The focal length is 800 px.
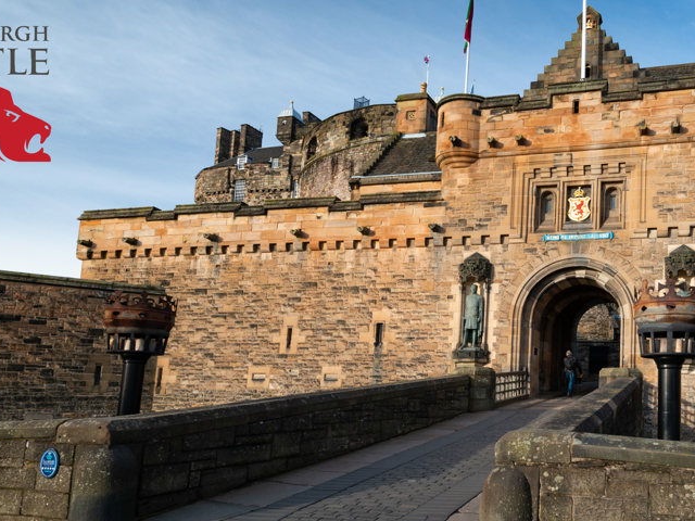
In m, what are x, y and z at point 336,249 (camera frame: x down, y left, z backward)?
(-0.33, 0.33, -22.94)

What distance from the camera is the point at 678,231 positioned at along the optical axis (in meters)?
19.6

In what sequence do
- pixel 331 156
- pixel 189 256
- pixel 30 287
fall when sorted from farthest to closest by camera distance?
1. pixel 331 156
2. pixel 189 256
3. pixel 30 287

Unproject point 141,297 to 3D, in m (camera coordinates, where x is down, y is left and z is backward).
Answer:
(0.48, 2.64, -10.10)

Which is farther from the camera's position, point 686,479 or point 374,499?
point 374,499

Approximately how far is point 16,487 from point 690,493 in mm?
4968

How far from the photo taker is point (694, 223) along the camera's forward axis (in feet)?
64.0

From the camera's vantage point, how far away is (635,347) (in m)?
19.5

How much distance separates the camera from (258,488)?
7.58 meters

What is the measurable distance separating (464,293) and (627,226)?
438 centimetres

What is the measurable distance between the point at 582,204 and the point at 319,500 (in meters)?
15.4

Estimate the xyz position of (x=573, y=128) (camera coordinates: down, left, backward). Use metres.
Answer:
(-3.42, -5.85, -20.88)

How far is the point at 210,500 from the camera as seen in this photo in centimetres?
705

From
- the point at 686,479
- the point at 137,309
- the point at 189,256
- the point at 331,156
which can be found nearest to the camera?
the point at 686,479

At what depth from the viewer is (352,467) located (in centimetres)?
889

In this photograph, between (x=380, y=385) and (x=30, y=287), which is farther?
(x=30, y=287)

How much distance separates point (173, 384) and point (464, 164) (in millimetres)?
10775

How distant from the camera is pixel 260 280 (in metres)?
23.6

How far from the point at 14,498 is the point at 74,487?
2.08ft

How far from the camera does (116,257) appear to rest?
1005 inches

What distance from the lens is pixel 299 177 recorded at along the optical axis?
49.0m

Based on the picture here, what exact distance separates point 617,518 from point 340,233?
17.9 meters

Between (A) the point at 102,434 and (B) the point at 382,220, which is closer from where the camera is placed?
(A) the point at 102,434
